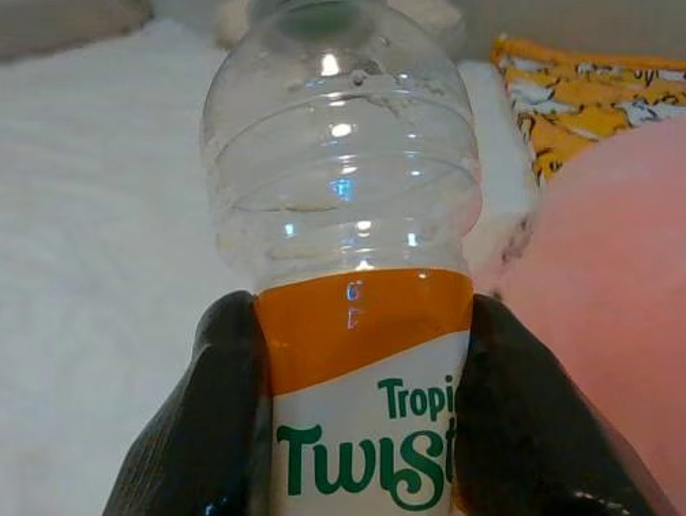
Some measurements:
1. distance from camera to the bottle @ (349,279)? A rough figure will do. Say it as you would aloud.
Three inches.
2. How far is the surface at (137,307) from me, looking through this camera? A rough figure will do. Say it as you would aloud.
Thirteen inches.
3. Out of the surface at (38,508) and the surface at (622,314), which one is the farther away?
The surface at (38,508).
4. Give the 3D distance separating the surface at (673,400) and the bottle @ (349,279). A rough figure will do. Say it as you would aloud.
Four inches.
